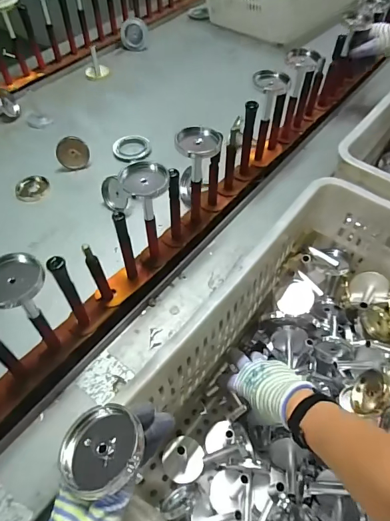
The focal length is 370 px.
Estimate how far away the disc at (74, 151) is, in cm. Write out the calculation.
Edge pixels: (72, 136), (72, 171)
Actual size ≈ 7.5 cm
Size in the image = 171 − 136 = 35 px
Depth = focal length × actual size ÷ size in the image = 370 × 7.5 ÷ 35 = 79.3 cm
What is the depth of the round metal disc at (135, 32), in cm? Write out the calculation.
Edge pixels: (134, 17), (133, 51)
Actual size ≈ 10.1 cm
Size in the image = √((134 − 133)² + (51 − 17)²) = 34 px
Depth = focal length × actual size ÷ size in the image = 370 × 10.1 ÷ 34 = 109.9 cm
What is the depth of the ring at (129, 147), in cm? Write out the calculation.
Edge pixels: (112, 148), (151, 148)
Actual size ≈ 9.1 cm
Size in the image = 151 − 112 = 39 px
Depth = focal length × actual size ÷ size in the image = 370 × 9.1 ÷ 39 = 86.3 cm
